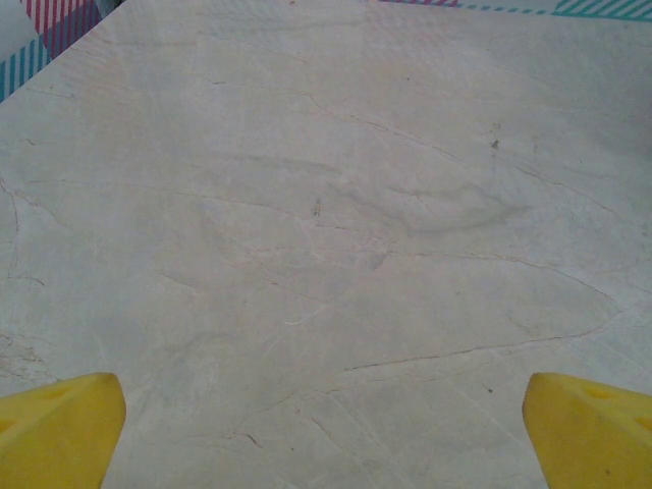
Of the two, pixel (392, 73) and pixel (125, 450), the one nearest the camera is pixel (125, 450).
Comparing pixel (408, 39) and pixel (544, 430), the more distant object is pixel (408, 39).
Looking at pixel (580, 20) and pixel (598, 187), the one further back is pixel (580, 20).
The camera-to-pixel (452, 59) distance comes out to 0.292 meters.
